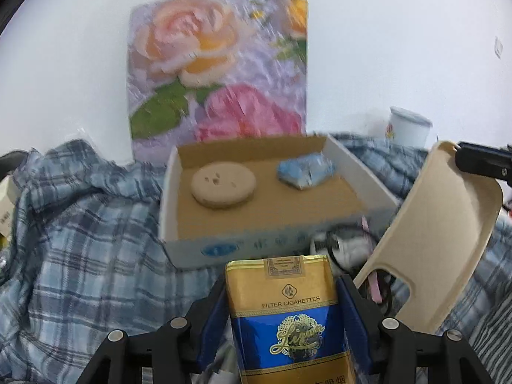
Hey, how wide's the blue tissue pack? about 4.6 centimeters
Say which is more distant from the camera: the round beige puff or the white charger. the round beige puff
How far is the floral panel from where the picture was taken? about 28.2 centimeters
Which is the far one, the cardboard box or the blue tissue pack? the blue tissue pack
